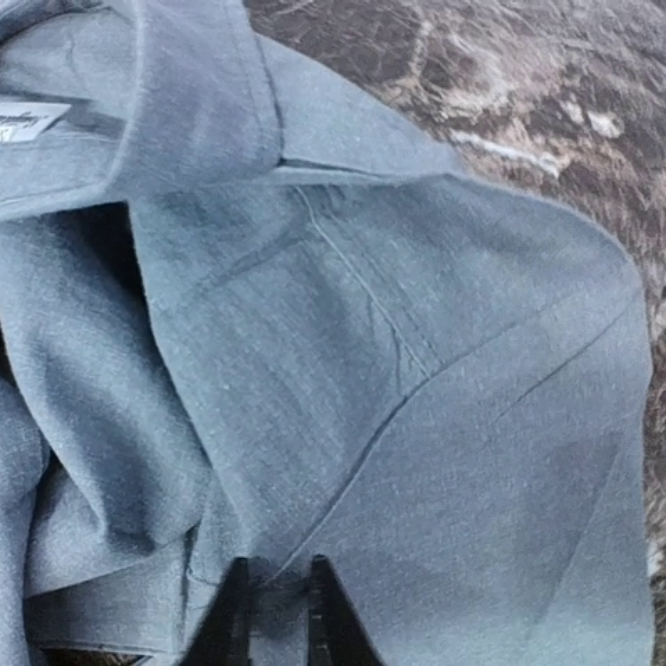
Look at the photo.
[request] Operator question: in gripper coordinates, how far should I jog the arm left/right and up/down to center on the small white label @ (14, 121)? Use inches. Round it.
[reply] Shift 3 inches to the left and 4 inches up.
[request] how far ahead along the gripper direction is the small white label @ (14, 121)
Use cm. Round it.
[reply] Close to 8 centimeters.
